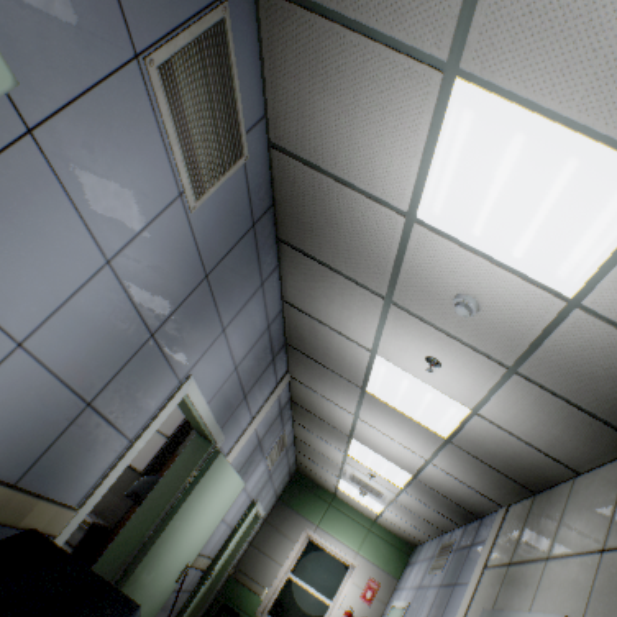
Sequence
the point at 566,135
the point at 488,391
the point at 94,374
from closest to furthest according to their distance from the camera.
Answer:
the point at 566,135 < the point at 94,374 < the point at 488,391

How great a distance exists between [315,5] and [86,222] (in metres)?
1.34

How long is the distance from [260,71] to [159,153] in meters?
0.74

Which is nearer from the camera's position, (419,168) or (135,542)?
(419,168)

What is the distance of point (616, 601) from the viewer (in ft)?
9.31

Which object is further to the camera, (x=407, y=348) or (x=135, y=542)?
(x=135, y=542)

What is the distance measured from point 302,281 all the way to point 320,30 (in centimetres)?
235

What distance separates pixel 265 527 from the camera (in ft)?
38.0

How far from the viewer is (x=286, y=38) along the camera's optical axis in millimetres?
2426

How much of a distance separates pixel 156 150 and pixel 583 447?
11.6ft

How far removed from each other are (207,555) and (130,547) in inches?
136

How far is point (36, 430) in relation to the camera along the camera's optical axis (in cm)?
282

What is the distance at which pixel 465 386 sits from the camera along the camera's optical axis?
164 inches

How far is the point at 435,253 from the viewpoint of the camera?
303 cm

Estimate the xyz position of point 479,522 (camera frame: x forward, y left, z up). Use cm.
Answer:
(680, -225, -275)

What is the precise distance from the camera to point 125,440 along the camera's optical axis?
3747mm

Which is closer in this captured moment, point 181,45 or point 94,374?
point 181,45

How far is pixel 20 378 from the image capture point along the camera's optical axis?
8.19ft

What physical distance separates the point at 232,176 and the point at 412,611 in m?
7.61

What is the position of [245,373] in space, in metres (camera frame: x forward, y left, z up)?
(5.23, 0.57, -0.60)

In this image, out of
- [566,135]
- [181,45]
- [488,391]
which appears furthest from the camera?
[488,391]

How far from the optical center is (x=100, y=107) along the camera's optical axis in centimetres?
201

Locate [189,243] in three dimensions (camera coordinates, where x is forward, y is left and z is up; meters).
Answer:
(3.07, 0.65, 0.38)
